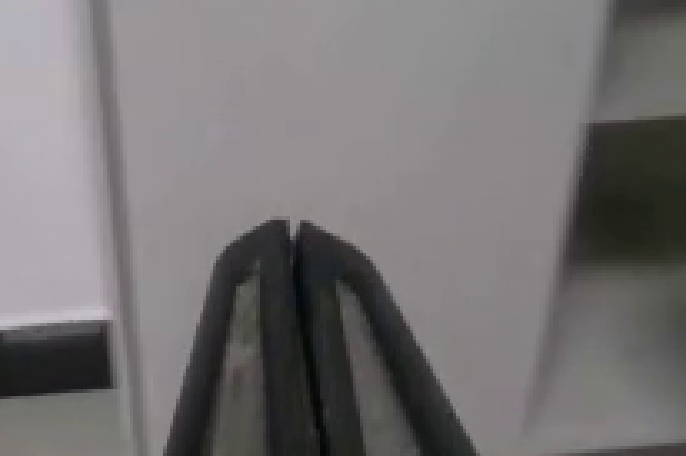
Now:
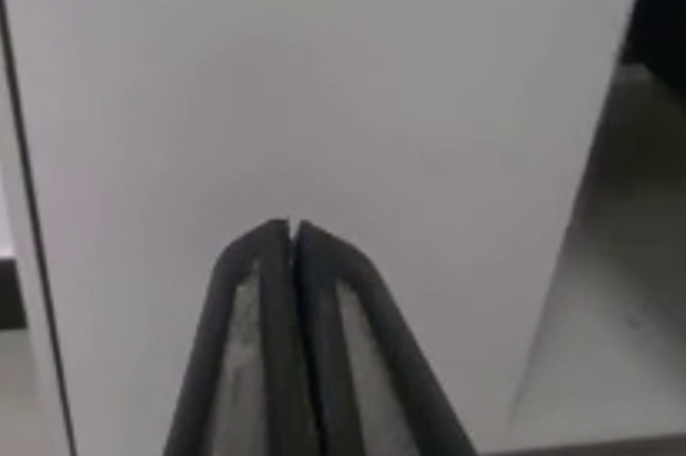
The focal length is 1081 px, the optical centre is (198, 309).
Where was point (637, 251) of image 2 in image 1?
[630, 293]
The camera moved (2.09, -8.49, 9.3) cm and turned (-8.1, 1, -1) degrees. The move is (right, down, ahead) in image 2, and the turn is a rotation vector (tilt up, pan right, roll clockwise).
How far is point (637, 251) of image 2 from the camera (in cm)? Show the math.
Same point in image 1: (630, 293)
Lens distortion: small
Corrected for the turn = (630, 293) rotated by (8.1, -1, 1) degrees = (615, 147)
Parallax in y = 147 − 251 = -104 px
Pixels from centre = 147 − 309 = -162 px
Depth = (focal length × move down − pixels from centre × move ahead) / parallax = (1081 × (-8.49) − (-162) × 9.3) / (-104) = (-9177.69 − (-1506.6)) / (-104) = -7671.09 / (-104) = 73.8 cm
